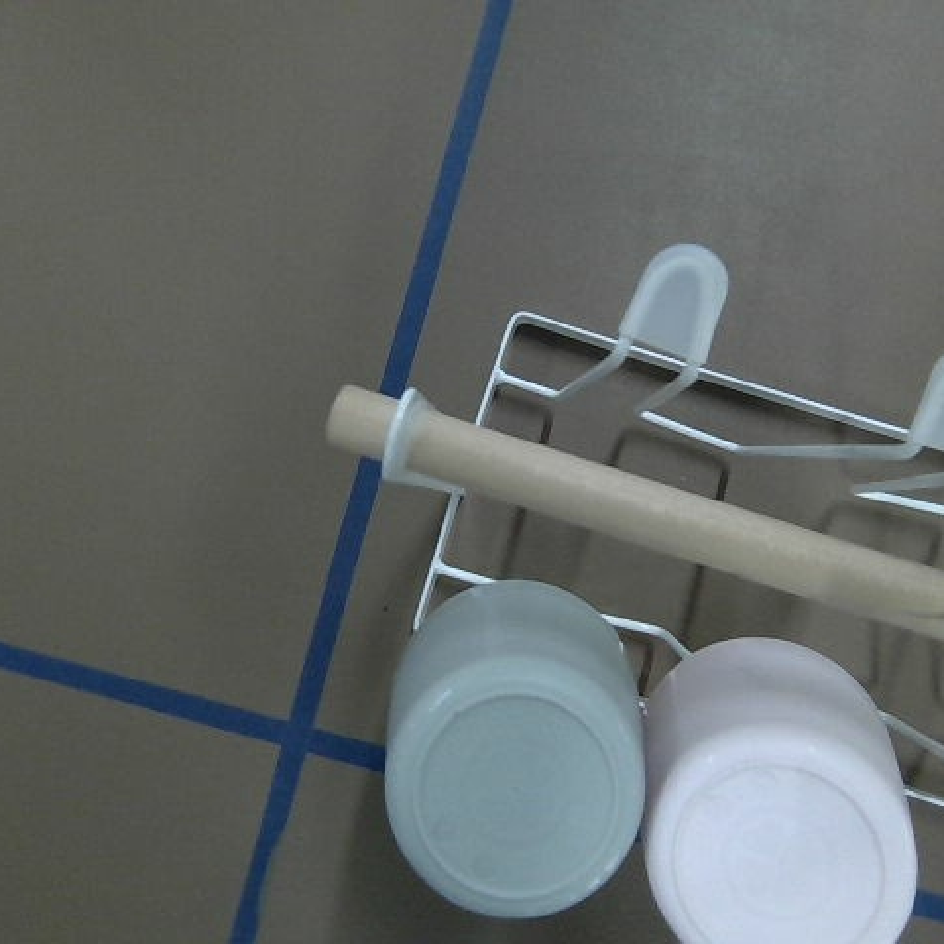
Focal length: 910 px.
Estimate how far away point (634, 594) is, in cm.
35.4
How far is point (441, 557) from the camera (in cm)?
35.3
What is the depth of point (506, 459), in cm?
18.7
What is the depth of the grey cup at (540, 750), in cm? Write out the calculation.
Physical size ≈ 5.6 cm
Edges: (386, 750), (642, 750)
Size in the image = 642 - 386 = 256 px
Depth = focal length * physical size / size in the image = 910 * 5.6 / 256 = 19.9 cm
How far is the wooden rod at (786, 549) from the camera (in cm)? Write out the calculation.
Physical size ≈ 1.3 cm
Edges: (775, 587), (794, 525)
Size in the image = sqrt((794 - 775)^2 + (587 - 525)^2) = 65 px
Depth = focal length * physical size / size in the image = 910 * 1.3 / 65 = 18.2 cm
